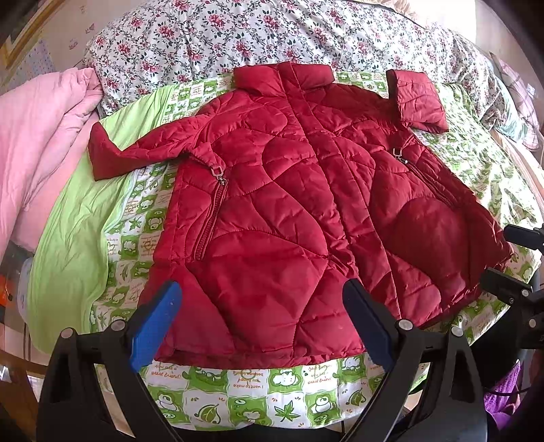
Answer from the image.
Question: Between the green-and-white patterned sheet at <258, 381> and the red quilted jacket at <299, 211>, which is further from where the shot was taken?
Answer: The red quilted jacket, it's more distant.

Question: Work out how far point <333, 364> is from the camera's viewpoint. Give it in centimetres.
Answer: The depth is 19.0 cm.

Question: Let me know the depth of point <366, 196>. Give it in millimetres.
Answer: It's about 273 mm away.

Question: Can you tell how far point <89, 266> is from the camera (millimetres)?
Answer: Maybe 301 mm.

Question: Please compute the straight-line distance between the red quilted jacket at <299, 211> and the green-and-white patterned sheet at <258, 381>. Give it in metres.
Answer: I get 0.212 m.

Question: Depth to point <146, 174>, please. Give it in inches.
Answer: I'd estimate 15.6 in.

